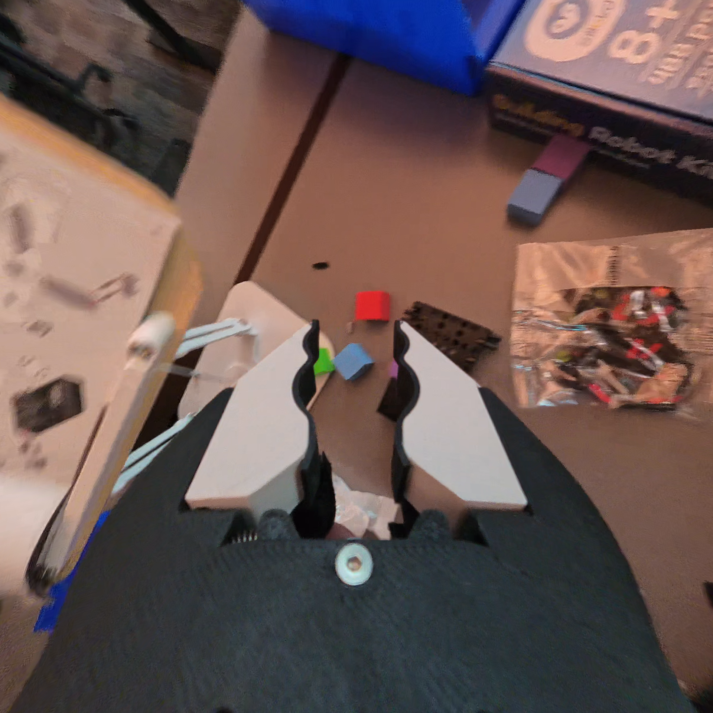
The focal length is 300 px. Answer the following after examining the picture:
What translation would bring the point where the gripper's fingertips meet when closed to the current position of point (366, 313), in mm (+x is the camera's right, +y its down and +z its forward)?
(9, -24, 119)

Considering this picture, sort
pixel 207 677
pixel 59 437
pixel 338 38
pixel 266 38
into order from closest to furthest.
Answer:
pixel 207 677, pixel 59 437, pixel 338 38, pixel 266 38

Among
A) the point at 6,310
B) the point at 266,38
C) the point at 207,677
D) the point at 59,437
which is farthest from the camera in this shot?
the point at 266,38

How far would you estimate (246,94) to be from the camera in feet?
1.153

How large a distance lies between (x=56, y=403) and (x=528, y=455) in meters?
0.233

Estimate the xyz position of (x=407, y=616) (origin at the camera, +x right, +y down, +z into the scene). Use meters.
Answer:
(0.007, 0.038, 0.043)

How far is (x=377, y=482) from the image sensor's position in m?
0.296

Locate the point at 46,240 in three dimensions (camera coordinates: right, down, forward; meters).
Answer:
(-0.147, -0.055, 0.142)

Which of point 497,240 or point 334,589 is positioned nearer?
point 334,589

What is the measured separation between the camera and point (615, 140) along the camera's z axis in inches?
7.34

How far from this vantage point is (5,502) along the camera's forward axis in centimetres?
17.6

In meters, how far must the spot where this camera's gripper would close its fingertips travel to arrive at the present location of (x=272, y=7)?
0.357

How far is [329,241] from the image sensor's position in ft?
1.022

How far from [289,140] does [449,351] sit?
0.289 metres

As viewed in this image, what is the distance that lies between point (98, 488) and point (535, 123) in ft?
1.267

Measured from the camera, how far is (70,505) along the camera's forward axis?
0.188 meters

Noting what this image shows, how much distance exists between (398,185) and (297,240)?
4.72 inches

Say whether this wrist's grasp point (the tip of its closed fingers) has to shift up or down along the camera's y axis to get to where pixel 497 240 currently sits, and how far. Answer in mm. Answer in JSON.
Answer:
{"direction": "up", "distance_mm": 80}

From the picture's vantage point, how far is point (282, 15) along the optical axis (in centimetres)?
29.2

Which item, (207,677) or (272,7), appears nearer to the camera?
(207,677)

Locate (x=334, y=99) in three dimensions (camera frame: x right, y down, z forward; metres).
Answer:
(-0.023, -0.261, 0.304)

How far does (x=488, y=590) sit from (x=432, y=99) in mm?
346

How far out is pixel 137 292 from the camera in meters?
0.159

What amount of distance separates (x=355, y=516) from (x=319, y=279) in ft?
0.777

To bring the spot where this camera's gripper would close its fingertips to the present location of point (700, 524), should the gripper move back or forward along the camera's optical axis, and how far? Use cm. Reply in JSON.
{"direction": "forward", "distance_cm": 4.8}

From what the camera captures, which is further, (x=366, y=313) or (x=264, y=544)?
(x=366, y=313)

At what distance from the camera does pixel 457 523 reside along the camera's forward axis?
2.52 inches
